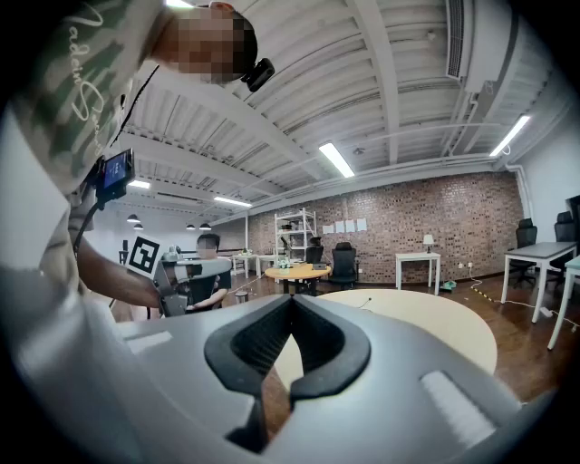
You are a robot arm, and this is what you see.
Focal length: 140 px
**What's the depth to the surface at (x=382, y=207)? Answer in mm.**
2784

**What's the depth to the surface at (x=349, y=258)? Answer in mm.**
2636

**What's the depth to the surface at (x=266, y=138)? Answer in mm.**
1740

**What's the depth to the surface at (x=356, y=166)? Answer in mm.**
3004

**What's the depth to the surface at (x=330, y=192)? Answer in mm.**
3486

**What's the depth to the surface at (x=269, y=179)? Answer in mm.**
3702

